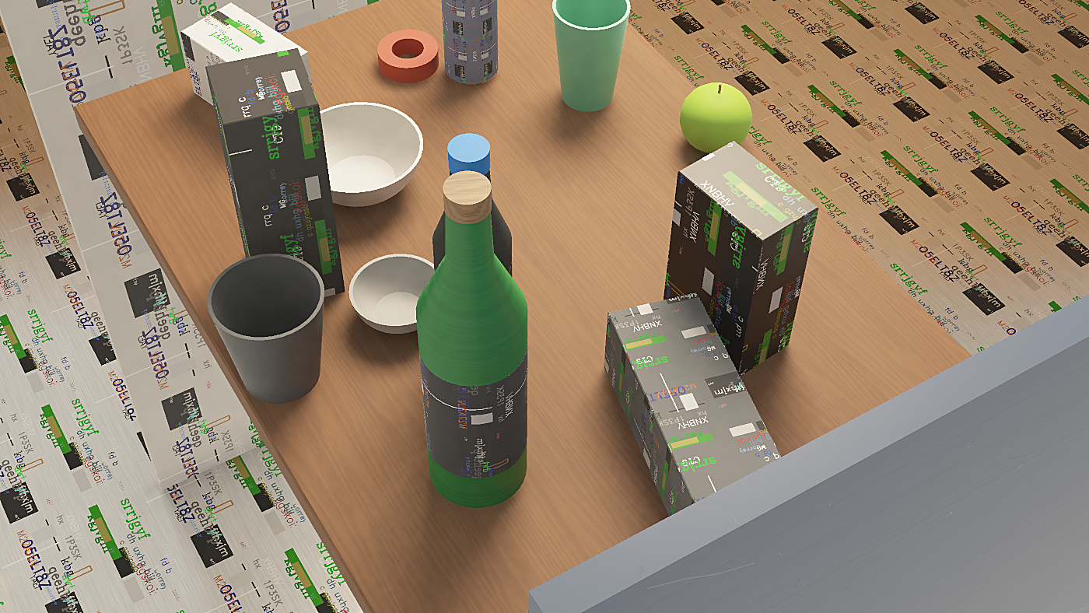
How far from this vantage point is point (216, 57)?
51.79 inches

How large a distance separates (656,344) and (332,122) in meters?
0.409

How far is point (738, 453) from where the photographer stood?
1034 millimetres

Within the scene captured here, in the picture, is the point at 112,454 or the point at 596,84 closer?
the point at 596,84

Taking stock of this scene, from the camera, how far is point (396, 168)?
1316mm

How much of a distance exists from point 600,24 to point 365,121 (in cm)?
24.5

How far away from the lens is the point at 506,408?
1001mm

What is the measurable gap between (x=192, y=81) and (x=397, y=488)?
51.3 centimetres

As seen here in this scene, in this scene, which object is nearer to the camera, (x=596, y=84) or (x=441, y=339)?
(x=441, y=339)

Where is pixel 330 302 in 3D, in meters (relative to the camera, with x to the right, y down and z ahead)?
(-0.182, -0.004, 1.217)

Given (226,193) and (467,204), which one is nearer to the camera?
(467,204)

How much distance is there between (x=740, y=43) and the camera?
2.933 m

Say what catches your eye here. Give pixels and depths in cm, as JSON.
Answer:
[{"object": "cup", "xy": [589, 50], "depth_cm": 131.5}, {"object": "bowl", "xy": [390, 292], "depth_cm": 121.9}]

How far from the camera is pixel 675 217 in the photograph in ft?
3.698

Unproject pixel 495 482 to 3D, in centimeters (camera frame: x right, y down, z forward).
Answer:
(-3.6, 13.1, 106.2)

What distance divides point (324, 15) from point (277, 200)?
0.688 meters

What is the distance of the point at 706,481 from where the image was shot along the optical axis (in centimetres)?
101.7

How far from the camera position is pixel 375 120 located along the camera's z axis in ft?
4.344
